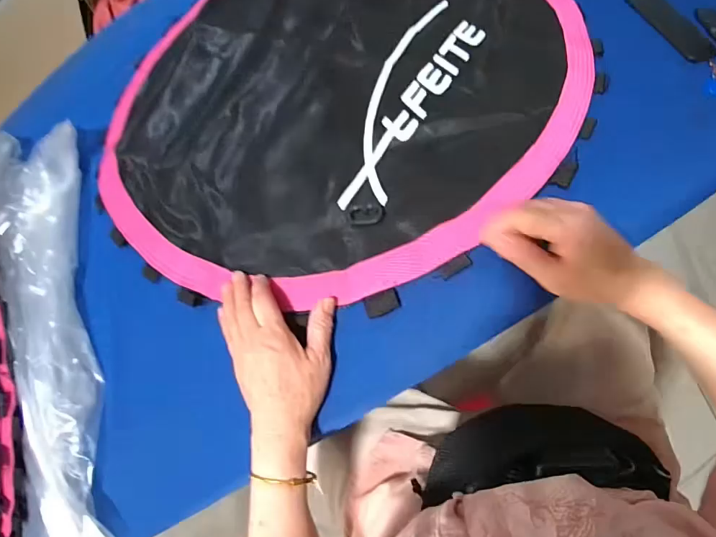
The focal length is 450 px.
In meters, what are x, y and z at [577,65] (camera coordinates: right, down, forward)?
(0.269, -0.274, 0.485)

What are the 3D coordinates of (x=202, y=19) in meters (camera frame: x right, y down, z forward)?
(-0.312, -0.448, 0.688)

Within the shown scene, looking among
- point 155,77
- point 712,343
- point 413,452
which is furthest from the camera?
point 155,77

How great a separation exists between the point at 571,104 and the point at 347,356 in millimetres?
391

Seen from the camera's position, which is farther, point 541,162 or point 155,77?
point 155,77

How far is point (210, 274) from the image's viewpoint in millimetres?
492

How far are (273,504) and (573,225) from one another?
0.360 m

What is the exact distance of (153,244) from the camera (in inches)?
20.72

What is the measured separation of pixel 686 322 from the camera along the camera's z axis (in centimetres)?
28.2

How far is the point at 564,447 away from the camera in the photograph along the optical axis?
1.154ft

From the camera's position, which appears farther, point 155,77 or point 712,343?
point 155,77

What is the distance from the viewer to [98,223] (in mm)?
571

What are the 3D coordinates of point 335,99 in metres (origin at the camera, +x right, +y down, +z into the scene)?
(-0.038, -0.216, 0.544)

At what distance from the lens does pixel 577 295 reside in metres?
0.328

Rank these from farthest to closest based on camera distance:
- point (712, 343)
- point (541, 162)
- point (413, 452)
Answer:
point (413, 452), point (541, 162), point (712, 343)

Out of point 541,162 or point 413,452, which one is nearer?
point 541,162

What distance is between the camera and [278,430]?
37.9 centimetres

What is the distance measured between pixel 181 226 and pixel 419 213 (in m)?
0.299

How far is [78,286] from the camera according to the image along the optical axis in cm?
55.2

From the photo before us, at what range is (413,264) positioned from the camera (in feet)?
1.420

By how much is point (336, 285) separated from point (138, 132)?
1.394 ft

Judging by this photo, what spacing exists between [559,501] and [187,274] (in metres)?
0.446

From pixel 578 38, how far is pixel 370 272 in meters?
0.433
